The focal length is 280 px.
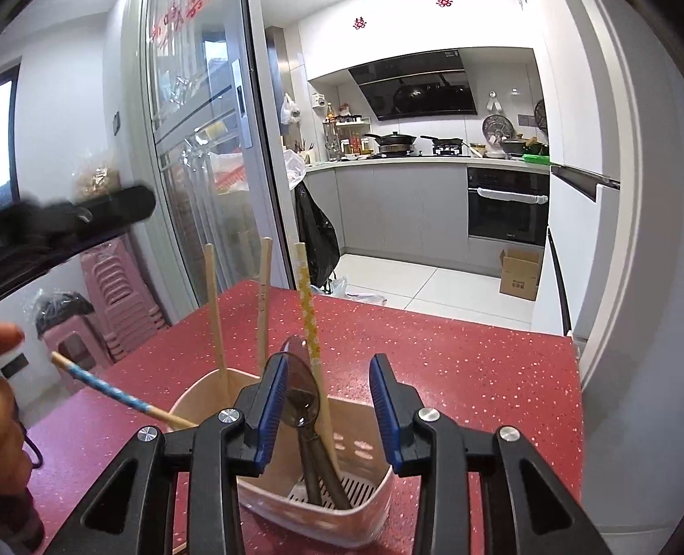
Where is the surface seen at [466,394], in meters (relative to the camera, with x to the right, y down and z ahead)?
(0.158, 0.144, 0.303)

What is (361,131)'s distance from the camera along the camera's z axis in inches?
91.46

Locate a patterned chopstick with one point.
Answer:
[310, 328]

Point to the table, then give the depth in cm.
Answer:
(471,355), 36.7 cm

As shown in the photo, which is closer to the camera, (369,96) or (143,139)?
(143,139)

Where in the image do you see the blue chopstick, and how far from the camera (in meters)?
(108, 389), 0.120 meters

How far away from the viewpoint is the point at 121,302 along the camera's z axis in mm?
1136

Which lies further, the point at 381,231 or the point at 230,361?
the point at 381,231

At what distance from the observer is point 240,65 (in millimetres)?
449

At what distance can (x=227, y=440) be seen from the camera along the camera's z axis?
0.065m

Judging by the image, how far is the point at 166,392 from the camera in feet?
1.157

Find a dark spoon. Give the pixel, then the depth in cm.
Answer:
[300, 392], 17.0 cm

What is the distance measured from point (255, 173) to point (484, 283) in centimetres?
161.3

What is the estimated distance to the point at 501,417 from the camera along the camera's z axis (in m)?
0.259

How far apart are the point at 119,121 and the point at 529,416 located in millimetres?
1687

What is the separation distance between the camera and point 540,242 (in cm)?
141.6

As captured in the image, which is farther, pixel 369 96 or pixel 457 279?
pixel 369 96

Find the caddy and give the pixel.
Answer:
(362, 496)

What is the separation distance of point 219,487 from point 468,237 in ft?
6.365

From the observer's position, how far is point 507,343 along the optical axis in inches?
14.71

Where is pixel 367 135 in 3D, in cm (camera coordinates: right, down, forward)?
(21.7, -114.6, 204.0)

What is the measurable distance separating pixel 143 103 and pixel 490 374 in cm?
141.4
